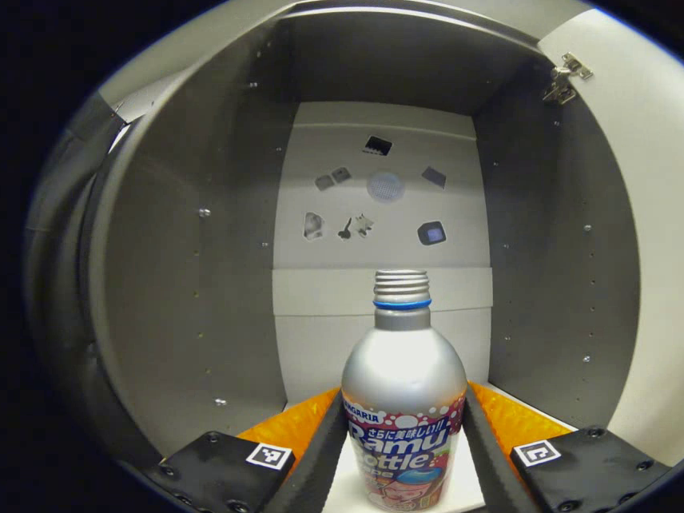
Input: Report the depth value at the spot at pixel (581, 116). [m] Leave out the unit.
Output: 0.152
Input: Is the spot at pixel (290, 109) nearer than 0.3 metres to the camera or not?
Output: no
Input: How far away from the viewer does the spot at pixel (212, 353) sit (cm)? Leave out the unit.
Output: 19.3
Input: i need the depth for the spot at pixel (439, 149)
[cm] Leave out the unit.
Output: 43.3
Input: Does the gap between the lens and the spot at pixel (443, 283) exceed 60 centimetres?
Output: no
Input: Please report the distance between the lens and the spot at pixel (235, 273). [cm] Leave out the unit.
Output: 26.4
